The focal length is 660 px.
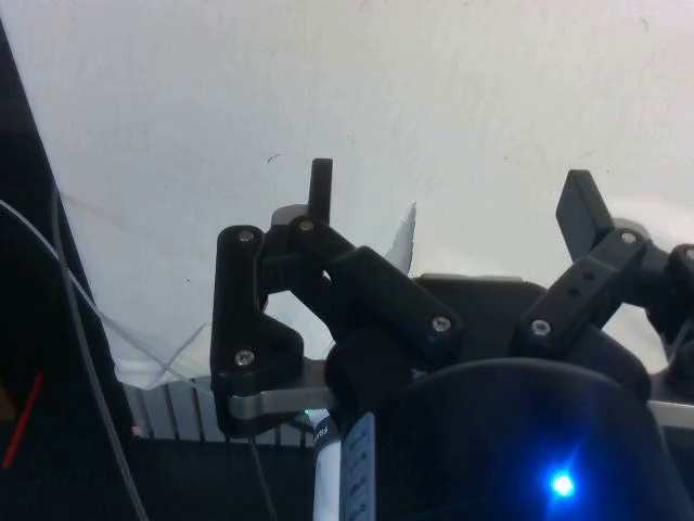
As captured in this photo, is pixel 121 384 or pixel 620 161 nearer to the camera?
pixel 620 161

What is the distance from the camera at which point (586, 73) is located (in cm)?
57.5

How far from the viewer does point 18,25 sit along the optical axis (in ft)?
1.886

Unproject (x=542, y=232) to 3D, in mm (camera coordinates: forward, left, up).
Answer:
(703, -206, 42)

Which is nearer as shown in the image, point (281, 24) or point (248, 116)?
point (281, 24)

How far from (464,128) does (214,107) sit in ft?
0.771

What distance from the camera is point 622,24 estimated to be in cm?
54.4

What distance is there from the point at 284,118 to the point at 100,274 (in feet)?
1.054

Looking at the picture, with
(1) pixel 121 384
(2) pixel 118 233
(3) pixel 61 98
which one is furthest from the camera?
(1) pixel 121 384

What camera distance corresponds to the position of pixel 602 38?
0.552 m

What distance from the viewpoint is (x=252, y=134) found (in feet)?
2.089

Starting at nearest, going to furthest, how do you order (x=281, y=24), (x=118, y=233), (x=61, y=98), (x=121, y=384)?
(x=281, y=24) < (x=61, y=98) < (x=118, y=233) < (x=121, y=384)

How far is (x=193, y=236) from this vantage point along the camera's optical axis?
73.4 centimetres

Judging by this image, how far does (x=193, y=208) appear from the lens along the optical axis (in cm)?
70.6

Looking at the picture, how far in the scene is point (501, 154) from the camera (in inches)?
25.09

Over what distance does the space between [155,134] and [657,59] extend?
458 mm

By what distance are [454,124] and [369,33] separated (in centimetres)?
11.8

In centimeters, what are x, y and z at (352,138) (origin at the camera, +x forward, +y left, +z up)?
(63.3, -0.4, 12.8)

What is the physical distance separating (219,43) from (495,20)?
23.4 cm

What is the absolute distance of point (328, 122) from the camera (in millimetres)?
622

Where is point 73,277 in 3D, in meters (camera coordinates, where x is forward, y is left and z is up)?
(0.780, 0.324, -0.006)

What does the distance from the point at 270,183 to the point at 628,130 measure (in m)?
0.346
